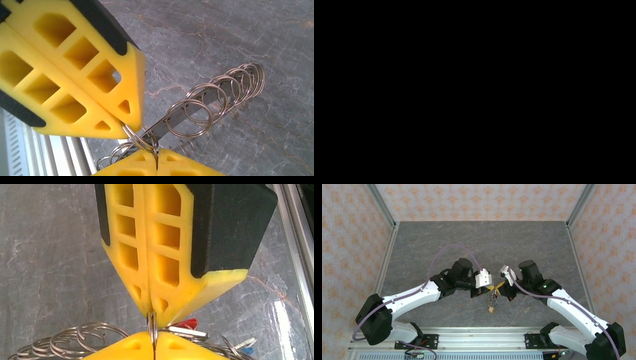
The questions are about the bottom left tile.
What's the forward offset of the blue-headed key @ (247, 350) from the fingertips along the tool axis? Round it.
0.11 m.
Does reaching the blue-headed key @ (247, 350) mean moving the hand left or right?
Right.
